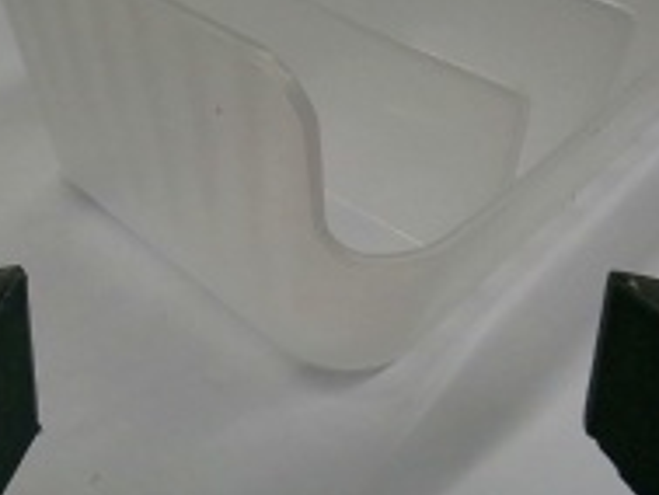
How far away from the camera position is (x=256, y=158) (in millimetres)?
152

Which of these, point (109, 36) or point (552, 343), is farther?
point (552, 343)

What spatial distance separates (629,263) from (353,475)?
0.111 meters

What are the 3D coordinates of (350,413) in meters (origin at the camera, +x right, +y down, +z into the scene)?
(0.005, 0.041, 0.187)

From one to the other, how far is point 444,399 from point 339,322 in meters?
0.039

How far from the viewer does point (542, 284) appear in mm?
224

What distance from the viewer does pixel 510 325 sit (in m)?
0.211

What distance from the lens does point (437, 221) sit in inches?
8.46

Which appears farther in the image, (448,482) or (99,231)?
(99,231)

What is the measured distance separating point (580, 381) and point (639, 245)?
5.9 centimetres

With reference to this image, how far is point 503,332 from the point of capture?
0.210 m

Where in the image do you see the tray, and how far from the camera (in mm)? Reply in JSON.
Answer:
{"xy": [371, 116], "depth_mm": 208}

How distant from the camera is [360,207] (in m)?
0.232

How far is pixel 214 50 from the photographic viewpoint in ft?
0.462

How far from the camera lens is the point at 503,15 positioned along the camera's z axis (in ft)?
0.740

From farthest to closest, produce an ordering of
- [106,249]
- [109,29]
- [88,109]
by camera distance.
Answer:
[106,249] > [88,109] > [109,29]

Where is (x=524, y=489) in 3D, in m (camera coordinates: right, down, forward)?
(0.044, 0.056, 0.178)

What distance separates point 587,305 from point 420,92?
7.8 cm
